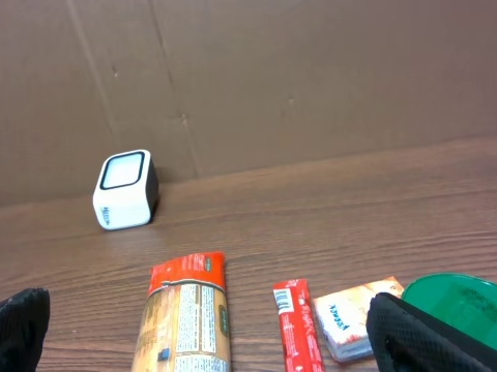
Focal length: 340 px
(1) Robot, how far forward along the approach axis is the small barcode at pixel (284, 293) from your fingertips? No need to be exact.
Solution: 7 inches
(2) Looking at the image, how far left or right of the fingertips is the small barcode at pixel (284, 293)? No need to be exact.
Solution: right 3 inches
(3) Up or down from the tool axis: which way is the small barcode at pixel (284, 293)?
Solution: down
